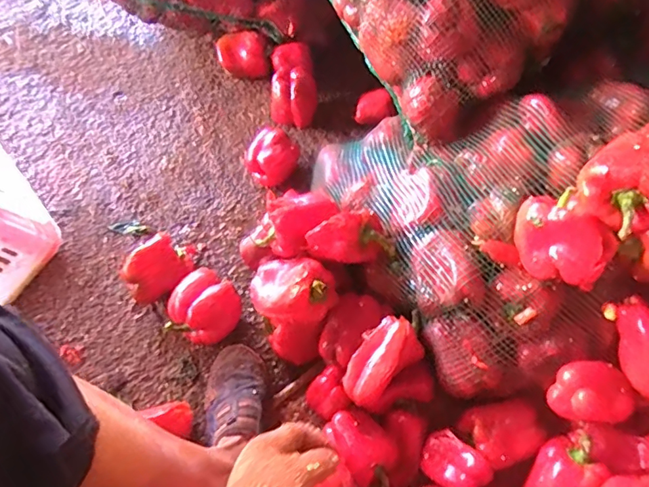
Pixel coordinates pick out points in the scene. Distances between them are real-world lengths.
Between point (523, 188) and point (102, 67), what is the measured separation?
87.4 cm

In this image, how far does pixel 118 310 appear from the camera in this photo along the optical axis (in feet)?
2.627

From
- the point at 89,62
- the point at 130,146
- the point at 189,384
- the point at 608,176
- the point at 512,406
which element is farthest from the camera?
the point at 89,62

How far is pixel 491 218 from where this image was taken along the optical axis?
66.8 cm

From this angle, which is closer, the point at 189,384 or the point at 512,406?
the point at 512,406

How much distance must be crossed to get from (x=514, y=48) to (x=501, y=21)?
46mm

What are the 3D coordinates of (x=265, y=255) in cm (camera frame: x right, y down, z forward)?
(-8.8, 1.8, 76.3)

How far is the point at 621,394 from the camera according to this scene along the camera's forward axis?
0.611 metres

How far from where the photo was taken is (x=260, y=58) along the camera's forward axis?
1037 millimetres

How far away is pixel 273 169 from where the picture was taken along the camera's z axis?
2.882ft

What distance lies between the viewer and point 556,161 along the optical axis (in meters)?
0.688

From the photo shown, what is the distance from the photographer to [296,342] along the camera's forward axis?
0.733 metres

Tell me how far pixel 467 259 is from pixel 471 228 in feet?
0.182

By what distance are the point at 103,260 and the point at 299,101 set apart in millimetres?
443

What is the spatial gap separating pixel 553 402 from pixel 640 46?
60.2cm

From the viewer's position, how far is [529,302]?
0.632 metres

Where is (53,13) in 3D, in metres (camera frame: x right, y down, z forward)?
(-0.595, -0.505, 1.131)

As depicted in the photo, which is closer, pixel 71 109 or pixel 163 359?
pixel 163 359

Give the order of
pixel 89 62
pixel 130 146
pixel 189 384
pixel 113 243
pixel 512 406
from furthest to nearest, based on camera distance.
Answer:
pixel 89 62
pixel 130 146
pixel 113 243
pixel 189 384
pixel 512 406

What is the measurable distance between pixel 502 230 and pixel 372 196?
0.194 meters

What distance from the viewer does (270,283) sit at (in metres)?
0.727

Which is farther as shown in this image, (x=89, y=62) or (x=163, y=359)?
(x=89, y=62)

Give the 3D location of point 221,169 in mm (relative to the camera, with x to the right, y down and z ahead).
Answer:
(-189, -135, 938)
